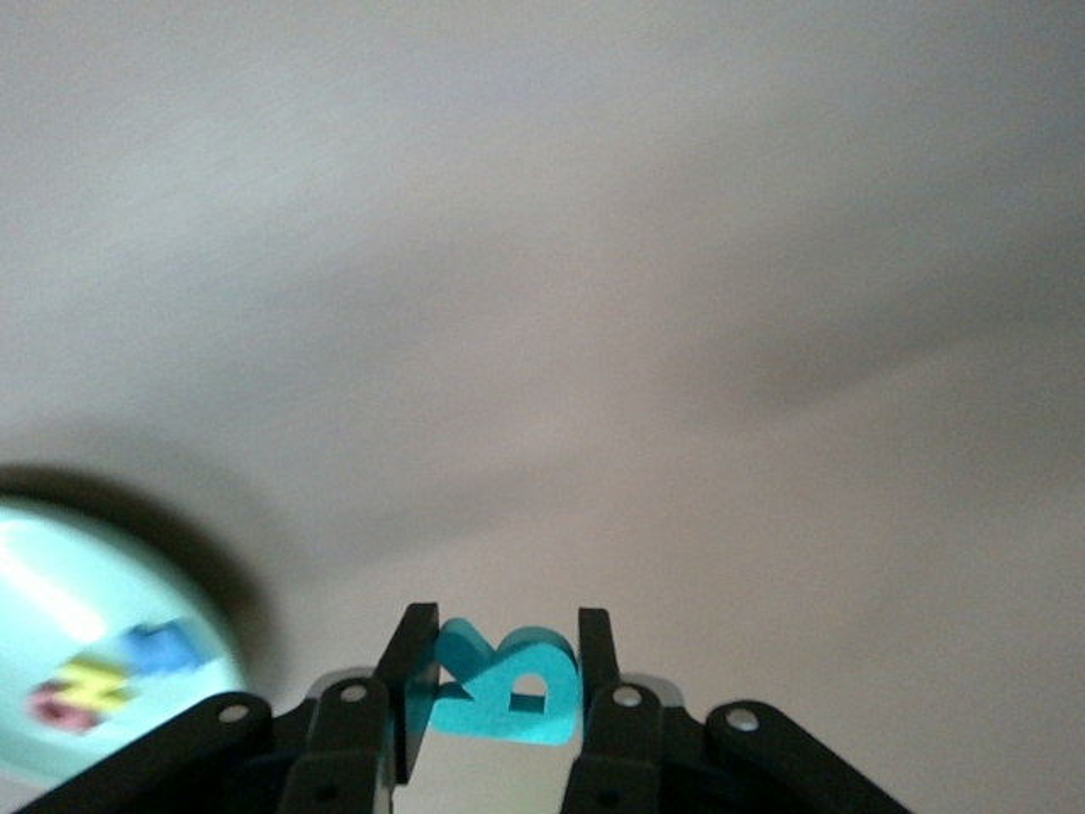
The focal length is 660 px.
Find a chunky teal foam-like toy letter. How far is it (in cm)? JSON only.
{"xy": [484, 704], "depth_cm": 14.6}
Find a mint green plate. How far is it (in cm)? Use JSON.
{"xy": [80, 584], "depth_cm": 32.3}
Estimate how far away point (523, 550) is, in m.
0.299
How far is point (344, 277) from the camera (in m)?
0.245
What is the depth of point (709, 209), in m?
0.226
